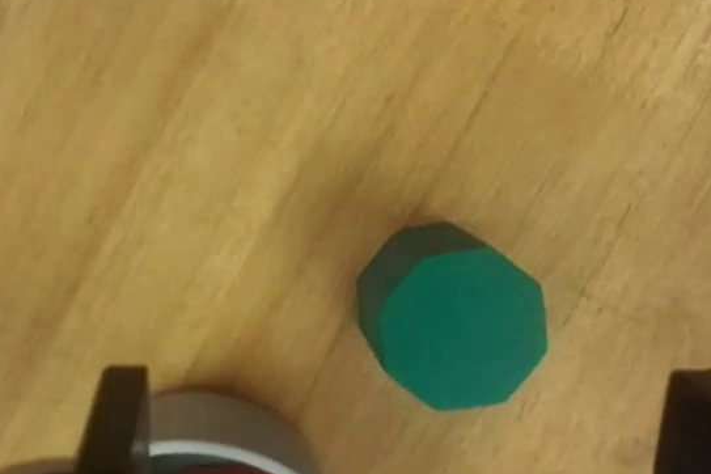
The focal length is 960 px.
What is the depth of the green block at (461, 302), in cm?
21.4
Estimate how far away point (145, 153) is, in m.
0.247
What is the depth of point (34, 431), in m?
0.263
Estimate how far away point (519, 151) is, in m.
0.245
